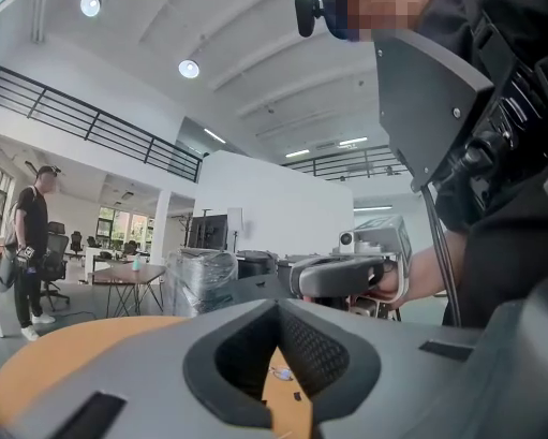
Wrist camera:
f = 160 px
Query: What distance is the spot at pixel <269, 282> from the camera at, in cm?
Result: About 154.4 centimetres
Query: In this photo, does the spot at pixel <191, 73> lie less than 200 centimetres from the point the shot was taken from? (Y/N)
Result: N
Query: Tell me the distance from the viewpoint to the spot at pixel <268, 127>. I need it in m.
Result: About 7.585 metres
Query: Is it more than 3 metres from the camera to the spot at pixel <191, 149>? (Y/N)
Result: Y
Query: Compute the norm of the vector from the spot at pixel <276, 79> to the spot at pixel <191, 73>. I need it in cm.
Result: About 310.5 centimetres
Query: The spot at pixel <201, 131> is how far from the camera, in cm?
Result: About 672.6 centimetres
